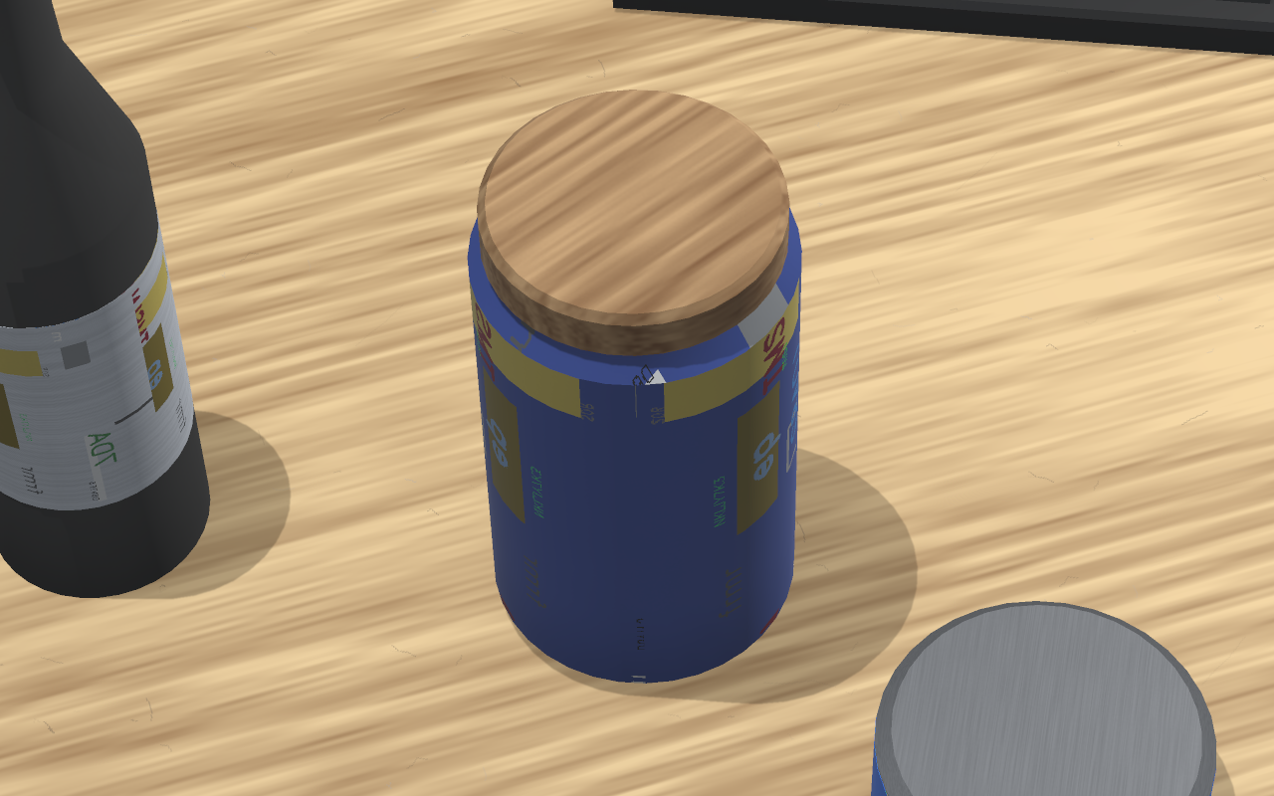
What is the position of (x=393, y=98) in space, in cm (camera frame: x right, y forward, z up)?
(-7.3, 108.3, 9.0)

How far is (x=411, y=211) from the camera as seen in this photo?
1056 millimetres

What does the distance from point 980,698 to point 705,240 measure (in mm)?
145

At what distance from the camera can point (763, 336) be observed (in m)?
0.85

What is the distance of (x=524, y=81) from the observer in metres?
1.09

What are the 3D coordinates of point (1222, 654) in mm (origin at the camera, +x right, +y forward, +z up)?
(154, 955, -68)

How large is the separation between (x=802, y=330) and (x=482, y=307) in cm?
18.4

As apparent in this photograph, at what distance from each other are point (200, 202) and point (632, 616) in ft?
0.72

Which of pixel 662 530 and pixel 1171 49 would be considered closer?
pixel 662 530

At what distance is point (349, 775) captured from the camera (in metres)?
0.94

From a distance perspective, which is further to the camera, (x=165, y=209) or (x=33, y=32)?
(x=165, y=209)

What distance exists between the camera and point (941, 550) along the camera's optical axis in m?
0.98

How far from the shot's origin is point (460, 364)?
1.02 m

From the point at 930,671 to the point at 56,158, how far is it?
25.2cm

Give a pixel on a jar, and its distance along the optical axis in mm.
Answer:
[638, 382], 846 mm

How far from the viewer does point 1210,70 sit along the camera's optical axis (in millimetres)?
1084

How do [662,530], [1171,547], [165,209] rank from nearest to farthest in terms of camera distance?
1. [662,530]
2. [1171,547]
3. [165,209]

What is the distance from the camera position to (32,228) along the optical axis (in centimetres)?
85.9
